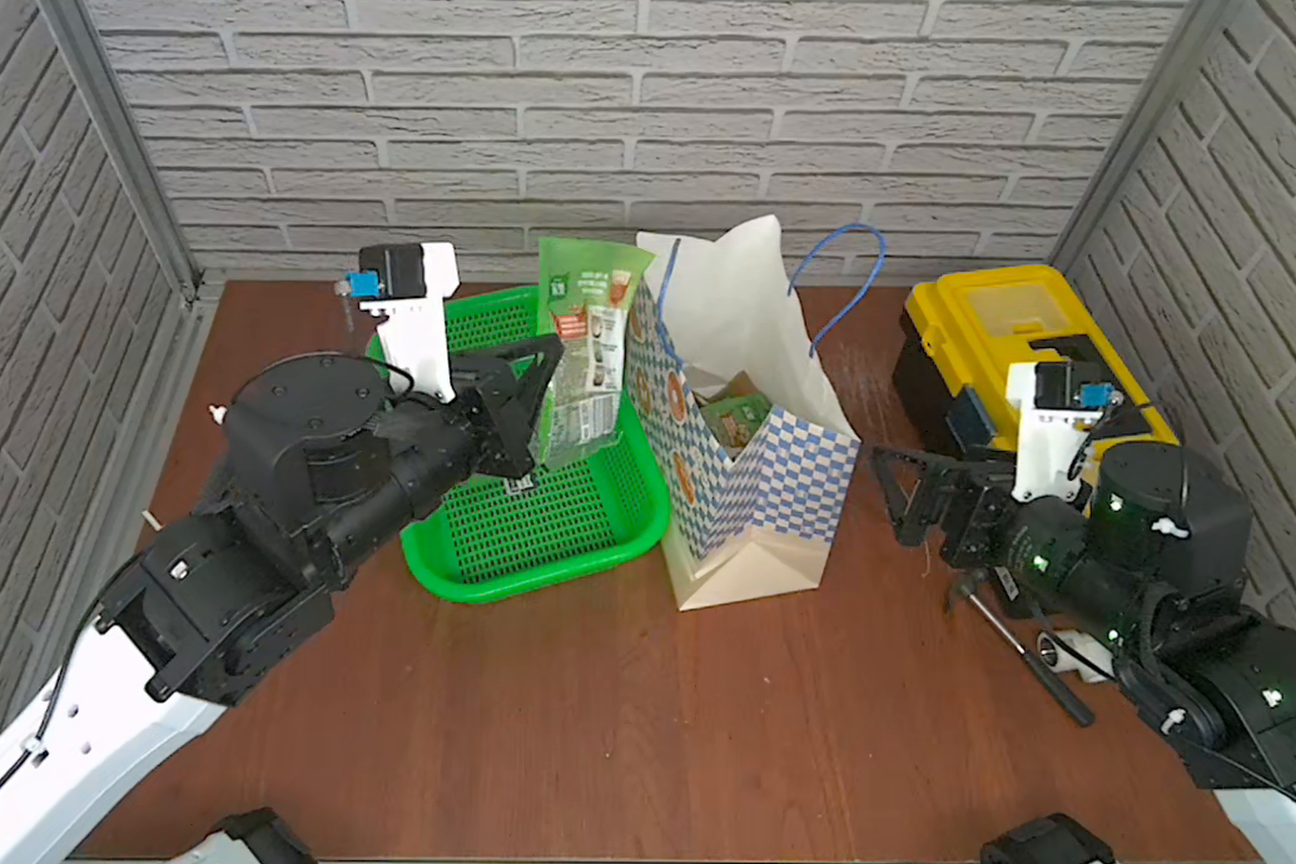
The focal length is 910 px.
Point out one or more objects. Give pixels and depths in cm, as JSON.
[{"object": "small hammer black handle", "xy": [967, 582], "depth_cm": 94.5}]
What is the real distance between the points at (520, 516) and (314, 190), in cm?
50.1
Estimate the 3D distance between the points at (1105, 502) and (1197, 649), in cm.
8.7
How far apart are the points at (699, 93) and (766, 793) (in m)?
0.741
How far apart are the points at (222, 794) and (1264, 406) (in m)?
1.053
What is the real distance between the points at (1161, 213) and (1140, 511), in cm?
73.3
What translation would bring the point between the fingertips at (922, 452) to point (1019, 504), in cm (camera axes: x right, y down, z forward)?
2.4, 2.4, -10.2
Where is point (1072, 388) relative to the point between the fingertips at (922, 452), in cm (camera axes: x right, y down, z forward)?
4.6, -5.1, -12.3
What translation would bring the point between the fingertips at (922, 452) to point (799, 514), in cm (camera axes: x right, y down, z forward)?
-5.3, 7.2, 16.1
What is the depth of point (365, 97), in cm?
105.3
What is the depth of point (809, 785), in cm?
83.2
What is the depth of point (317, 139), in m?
1.102
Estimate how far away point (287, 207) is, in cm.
117.5
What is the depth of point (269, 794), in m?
0.823
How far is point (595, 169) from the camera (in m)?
1.131
